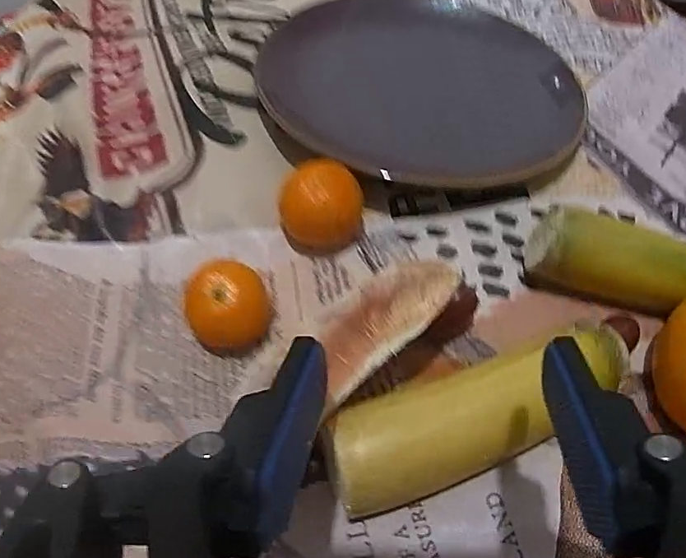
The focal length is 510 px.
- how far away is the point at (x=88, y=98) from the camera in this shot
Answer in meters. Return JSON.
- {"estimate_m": 0.269}
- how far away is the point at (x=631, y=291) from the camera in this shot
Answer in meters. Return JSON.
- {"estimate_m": 0.193}
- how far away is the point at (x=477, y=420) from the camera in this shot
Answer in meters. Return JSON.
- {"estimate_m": 0.151}
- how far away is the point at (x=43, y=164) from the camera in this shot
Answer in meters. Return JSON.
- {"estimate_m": 0.241}
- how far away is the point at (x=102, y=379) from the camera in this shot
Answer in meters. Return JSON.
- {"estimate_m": 0.183}
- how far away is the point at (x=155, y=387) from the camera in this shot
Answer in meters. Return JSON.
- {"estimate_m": 0.184}
